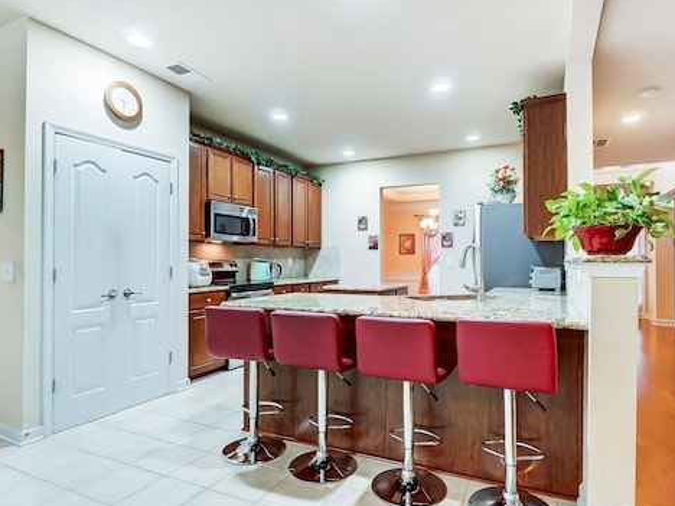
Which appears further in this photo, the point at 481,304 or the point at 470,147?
the point at 470,147

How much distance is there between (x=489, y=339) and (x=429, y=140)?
4050mm

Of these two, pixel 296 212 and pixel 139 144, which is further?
pixel 296 212

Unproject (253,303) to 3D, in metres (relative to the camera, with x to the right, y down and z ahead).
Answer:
(-0.53, 0.33, 2.67)

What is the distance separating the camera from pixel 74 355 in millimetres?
3032

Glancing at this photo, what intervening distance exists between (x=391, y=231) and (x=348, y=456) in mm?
7770

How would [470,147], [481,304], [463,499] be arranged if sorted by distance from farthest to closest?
[470,147], [481,304], [463,499]

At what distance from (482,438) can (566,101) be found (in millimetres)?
2398

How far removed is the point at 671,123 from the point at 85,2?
556cm

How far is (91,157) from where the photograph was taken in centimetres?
317

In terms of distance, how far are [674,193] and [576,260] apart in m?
6.29

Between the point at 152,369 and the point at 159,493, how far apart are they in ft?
5.20

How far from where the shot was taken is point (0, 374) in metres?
2.93

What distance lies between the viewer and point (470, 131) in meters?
4.87

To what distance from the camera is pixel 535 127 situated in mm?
2996

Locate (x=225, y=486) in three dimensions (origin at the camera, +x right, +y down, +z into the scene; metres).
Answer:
(-0.58, 1.24, 2.19)

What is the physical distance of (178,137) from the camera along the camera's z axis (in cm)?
386

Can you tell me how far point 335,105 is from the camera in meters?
4.18

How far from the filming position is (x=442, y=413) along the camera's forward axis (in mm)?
2237

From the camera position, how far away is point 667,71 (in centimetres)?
315

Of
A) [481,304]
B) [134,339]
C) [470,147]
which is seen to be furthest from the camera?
[470,147]

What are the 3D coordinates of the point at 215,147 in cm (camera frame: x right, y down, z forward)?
(-133, -117, 464)

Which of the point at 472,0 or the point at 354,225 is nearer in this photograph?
the point at 472,0
